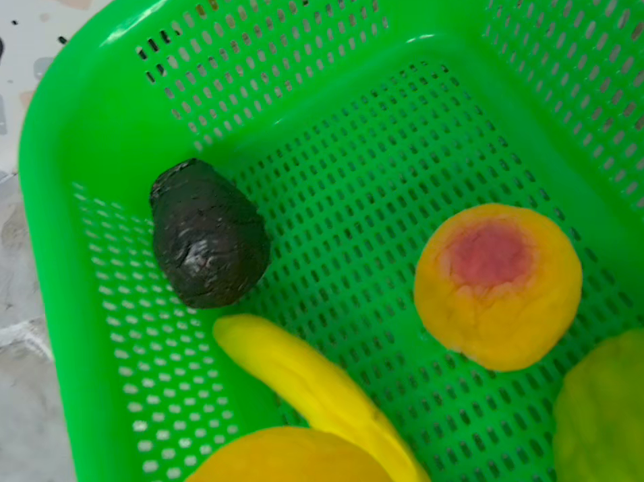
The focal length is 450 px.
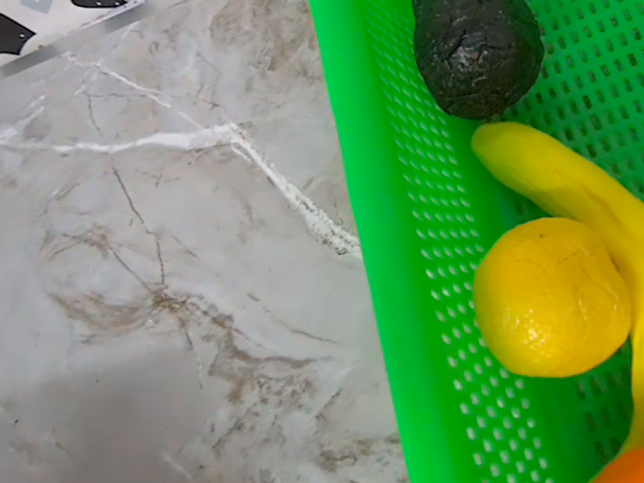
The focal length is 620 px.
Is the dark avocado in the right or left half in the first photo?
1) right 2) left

2) left

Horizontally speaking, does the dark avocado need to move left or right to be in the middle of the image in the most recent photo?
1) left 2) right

1) left

